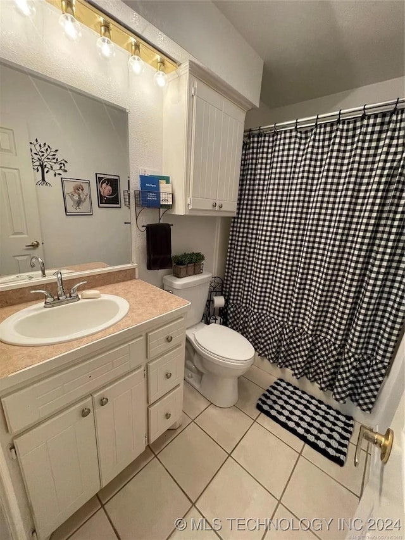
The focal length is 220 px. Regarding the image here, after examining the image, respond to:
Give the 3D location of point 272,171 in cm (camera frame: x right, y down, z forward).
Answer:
(53, -74, 165)

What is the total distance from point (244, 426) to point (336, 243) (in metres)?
1.35

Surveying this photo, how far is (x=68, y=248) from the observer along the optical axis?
3.76ft

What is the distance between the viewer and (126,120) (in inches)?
48.6

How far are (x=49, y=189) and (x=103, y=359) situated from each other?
0.82 metres

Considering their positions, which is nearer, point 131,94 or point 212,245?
point 131,94

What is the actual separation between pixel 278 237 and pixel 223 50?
1.18m

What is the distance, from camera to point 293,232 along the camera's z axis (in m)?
1.62

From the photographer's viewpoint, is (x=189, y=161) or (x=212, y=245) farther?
(x=212, y=245)

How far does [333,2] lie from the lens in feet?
3.49

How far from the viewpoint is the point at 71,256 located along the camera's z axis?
1160 millimetres

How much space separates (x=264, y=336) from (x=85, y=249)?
4.95ft

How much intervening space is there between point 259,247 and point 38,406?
159 centimetres

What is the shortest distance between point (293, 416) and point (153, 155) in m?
1.98

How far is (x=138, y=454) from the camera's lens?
1098mm

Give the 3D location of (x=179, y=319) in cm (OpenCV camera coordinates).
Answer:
(-12, 25, 113)

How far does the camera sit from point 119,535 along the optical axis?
0.94 metres

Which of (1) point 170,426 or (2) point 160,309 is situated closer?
(2) point 160,309

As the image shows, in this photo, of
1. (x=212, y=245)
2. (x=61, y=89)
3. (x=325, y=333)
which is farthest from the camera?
(x=212, y=245)

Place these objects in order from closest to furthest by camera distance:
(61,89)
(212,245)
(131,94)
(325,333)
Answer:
(61,89)
(131,94)
(325,333)
(212,245)

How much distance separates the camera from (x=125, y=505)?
1.03 m

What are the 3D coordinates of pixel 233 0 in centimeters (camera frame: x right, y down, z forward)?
(15, -133, 108)

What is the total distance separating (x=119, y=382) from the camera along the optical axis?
93 centimetres
